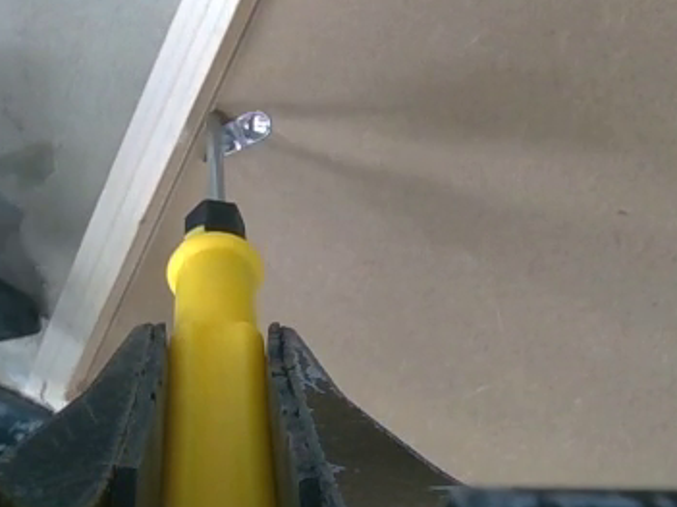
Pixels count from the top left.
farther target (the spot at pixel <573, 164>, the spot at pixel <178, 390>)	spot at pixel <573, 164>
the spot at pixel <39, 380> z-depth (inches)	10.5
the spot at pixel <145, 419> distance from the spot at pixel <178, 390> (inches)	0.9
